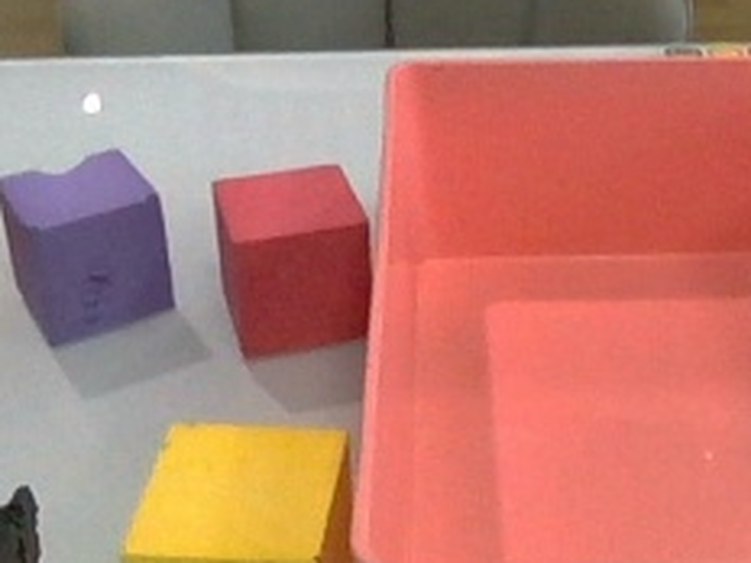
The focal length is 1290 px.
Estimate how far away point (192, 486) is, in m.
0.40
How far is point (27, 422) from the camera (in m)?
0.54
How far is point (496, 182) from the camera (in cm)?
61.1
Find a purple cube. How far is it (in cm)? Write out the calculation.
Position in the image: (85, 234)
Edge pixels: (71, 170), (109, 327)
Apparent span = √((109 − 71)² + (327 − 170)²) = 162 px
Actual span ≈ 7.3 cm
Distance = focal length × actual span / apparent span = 1290 × 7.3 / 162 = 58.1 cm
